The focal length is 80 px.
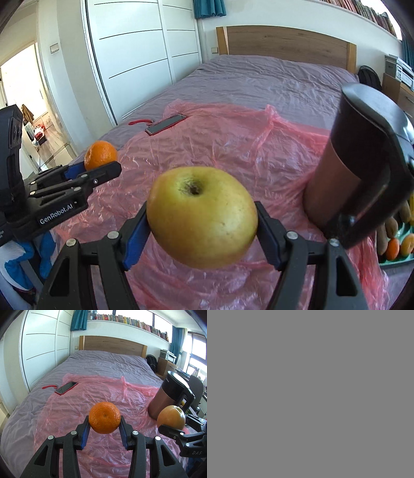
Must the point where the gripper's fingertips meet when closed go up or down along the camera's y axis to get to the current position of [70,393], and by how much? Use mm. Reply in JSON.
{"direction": "up", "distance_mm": 53}

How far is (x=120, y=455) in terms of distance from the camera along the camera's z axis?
19.1 centimetres

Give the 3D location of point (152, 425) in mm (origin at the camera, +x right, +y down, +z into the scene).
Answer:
(212, 122, 284)

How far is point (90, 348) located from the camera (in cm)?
146.0

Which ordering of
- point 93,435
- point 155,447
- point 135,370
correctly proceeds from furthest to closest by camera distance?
1. point 135,370
2. point 93,435
3. point 155,447

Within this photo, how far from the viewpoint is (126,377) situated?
67.2 centimetres

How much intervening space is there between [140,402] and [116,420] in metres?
0.35

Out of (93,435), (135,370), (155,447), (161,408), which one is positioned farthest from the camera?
(135,370)

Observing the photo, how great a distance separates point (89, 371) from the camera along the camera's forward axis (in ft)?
2.19

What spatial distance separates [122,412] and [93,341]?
1.65m

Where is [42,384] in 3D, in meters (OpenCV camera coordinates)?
(-0.436, -0.090, 0.444)

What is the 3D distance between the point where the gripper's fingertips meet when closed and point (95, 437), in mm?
152

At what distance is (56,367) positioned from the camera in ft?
2.36

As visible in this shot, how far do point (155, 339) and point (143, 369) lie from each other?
120.8 cm

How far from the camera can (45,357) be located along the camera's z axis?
2.445 feet

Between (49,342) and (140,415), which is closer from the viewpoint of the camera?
(140,415)

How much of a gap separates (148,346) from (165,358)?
19.25 inches

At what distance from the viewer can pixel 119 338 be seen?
1.32m

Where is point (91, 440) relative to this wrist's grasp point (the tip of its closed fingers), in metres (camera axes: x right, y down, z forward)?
(-0.040, 0.106, 0.101)

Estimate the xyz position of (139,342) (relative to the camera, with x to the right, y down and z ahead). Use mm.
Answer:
(812, -1243, 1368)

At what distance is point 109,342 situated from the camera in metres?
1.38

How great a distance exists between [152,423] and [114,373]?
54.3 cm

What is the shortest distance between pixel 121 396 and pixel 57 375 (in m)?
0.53

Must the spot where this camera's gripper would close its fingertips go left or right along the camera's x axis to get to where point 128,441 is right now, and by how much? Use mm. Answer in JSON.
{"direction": "right", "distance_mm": 24}

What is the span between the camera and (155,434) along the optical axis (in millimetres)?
239

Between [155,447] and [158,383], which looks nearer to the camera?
[155,447]

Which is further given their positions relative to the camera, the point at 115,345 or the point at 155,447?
the point at 115,345
